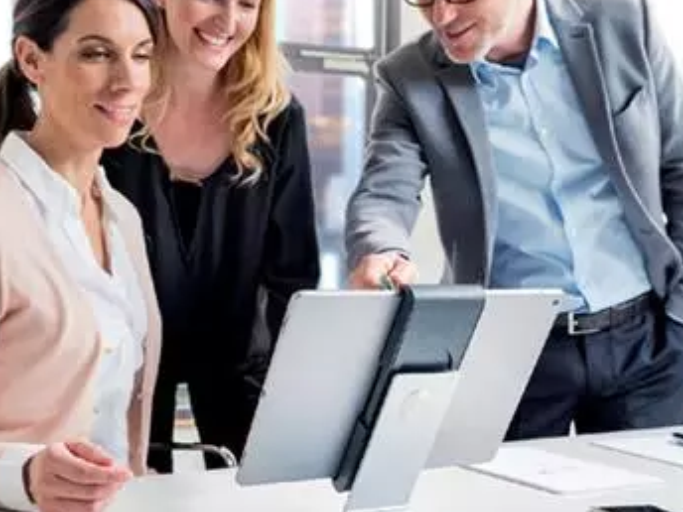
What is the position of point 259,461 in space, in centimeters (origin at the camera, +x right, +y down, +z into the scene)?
(-7, 18, 103)

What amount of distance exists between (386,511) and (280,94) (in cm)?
98

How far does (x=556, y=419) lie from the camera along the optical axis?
6.17ft

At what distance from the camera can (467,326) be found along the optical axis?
3.51 feet

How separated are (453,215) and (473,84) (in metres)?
0.22

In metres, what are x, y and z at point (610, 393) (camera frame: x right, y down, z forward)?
(0.42, 0.21, 1.88)

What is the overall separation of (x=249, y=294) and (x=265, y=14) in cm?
45

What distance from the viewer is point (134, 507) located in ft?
3.91

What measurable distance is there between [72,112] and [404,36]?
344 centimetres

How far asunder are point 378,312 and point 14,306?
1.78 ft

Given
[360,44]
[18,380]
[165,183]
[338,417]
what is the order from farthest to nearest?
[360,44], [165,183], [18,380], [338,417]

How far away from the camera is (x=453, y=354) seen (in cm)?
107

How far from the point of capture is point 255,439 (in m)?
1.02

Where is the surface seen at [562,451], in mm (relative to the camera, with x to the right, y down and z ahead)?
(289, 255, 1572)

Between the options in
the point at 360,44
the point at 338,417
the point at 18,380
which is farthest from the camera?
the point at 360,44

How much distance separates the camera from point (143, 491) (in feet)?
4.13

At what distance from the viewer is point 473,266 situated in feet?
6.40

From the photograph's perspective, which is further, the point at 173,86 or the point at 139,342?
the point at 173,86

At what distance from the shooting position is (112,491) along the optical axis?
3.34ft

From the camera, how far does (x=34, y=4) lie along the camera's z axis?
5.02 feet

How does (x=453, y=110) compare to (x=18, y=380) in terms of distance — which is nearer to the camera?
(x=18, y=380)

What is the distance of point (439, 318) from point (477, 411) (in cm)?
17

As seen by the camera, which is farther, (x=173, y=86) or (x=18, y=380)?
(x=173, y=86)
